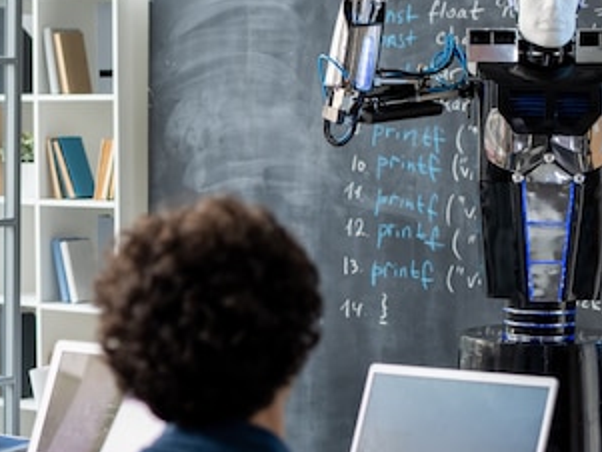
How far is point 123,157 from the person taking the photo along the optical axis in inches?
225

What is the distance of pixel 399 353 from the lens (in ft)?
17.1

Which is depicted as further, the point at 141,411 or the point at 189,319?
the point at 141,411

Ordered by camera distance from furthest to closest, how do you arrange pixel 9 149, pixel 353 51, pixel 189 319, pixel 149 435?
1. pixel 9 149
2. pixel 353 51
3. pixel 149 435
4. pixel 189 319

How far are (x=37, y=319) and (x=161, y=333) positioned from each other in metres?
4.42

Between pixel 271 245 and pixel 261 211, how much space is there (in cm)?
4

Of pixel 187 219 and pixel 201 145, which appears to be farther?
pixel 201 145

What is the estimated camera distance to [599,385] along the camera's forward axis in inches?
141

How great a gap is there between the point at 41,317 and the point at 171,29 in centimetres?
105

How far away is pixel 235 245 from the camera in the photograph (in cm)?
159

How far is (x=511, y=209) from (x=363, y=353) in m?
1.70

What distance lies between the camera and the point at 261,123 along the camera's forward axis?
18.0ft

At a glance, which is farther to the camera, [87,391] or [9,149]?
[9,149]

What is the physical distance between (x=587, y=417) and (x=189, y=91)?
7.95ft

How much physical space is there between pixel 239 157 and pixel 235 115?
0.42 feet

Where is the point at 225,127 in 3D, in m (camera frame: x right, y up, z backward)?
(-0.23, 0.30, -5.57)

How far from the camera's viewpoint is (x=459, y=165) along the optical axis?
5.07 meters

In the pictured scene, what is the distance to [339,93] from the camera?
379 cm

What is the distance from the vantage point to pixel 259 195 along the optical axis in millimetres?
5493

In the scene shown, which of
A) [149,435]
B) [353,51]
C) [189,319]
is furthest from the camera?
[353,51]

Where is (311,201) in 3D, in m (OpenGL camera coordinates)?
(0.03, 0.07, -5.38)

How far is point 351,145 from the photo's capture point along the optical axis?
5.30m

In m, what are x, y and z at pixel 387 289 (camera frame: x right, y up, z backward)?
(0.25, -0.18, -5.23)
